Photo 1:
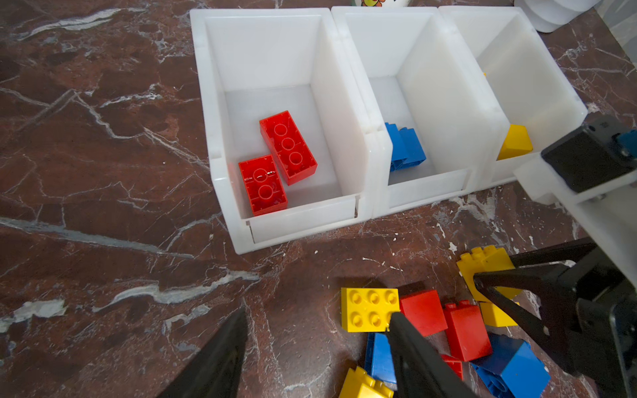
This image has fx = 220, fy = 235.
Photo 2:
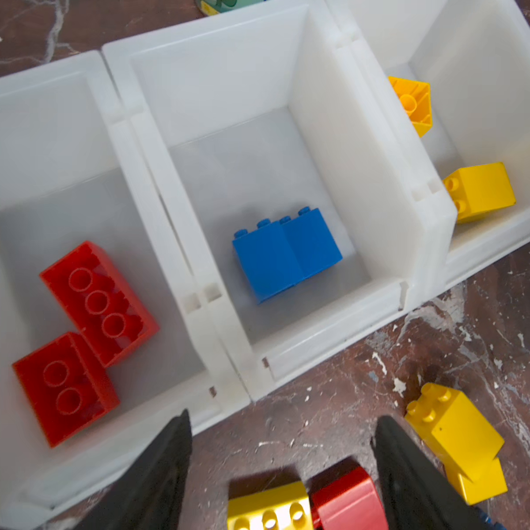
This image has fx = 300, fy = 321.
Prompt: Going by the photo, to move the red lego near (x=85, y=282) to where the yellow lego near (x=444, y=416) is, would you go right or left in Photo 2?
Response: Right.

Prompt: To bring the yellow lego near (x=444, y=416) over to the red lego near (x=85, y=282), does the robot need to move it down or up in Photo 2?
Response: Up.

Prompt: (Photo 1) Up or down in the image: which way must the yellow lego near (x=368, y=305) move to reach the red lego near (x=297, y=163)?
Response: Up.

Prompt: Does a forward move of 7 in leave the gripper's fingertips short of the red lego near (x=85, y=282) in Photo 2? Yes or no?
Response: No.

